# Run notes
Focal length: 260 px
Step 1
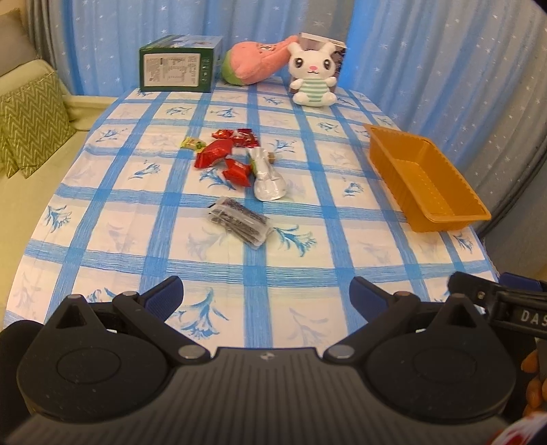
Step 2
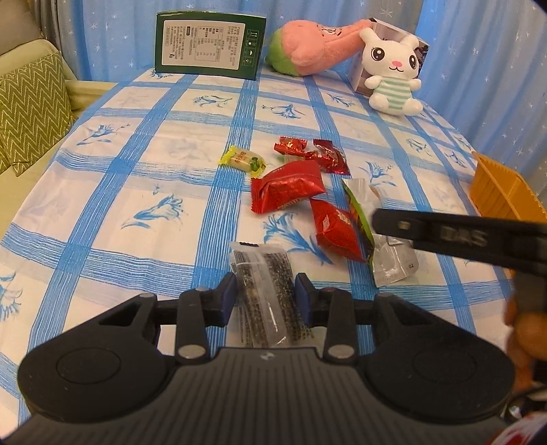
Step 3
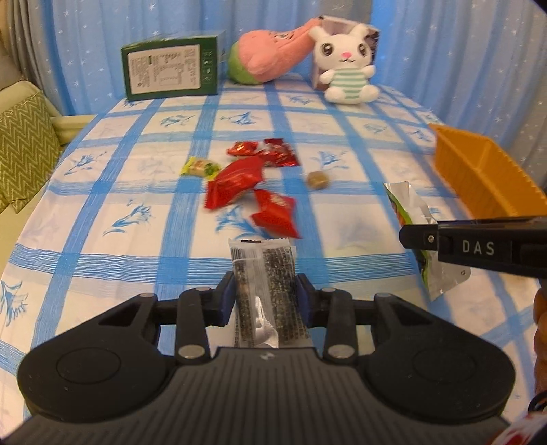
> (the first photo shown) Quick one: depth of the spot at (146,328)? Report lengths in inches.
Approximately 2.7in.
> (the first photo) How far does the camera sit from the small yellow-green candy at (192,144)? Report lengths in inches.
Around 17.4in.
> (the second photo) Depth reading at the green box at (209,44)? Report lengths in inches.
Its depth is about 15.3in.
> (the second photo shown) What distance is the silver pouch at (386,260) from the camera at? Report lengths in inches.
Close to 7.9in.
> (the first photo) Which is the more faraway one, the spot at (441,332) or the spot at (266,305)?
The spot at (266,305) lies farther out.
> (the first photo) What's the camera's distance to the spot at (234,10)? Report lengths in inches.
Close to 28.6in.
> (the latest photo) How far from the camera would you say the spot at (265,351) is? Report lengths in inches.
I'd estimate 2.4in.
